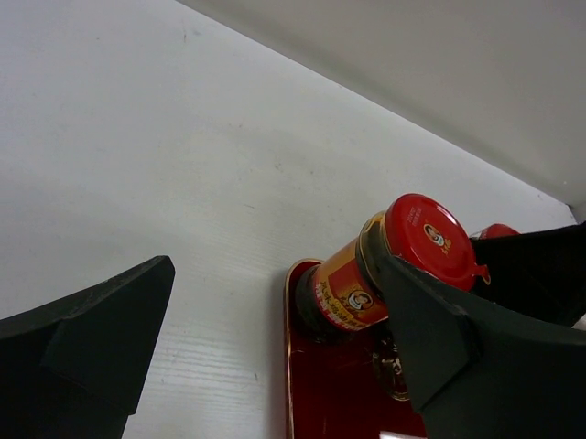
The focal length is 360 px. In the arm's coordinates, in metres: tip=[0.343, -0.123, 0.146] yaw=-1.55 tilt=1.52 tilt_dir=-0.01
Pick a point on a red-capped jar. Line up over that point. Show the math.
Red-capped jar: pixel (339, 296)
Going straight down, the gripper lands at: (185, 349)
Offset right in the picture ≈ 0.081 m
Offset up in the picture ≈ 0.027 m
Picture right, in the arm's axes = (cos(yaw), sin(yaw)) = (cos(-1.55), sin(-1.55)) = (0.021, -1.000)
Picture up, in the arm's axes = (-sin(yaw), cos(yaw)) = (1.000, 0.021)
Move = offset right × picture right + offset up × picture up = 0.081 × (0.021, -1.000) + 0.027 × (1.000, 0.021) = (0.029, -0.080) m
New position = tip + move = (0.343, -0.123) + (0.029, -0.080) = (0.372, -0.203) m
Distance to move = √(0.029² + (-0.080)²) = 0.085 m
Already lined up (within 0.02 m)? 0.085 ≥ 0.02, so no
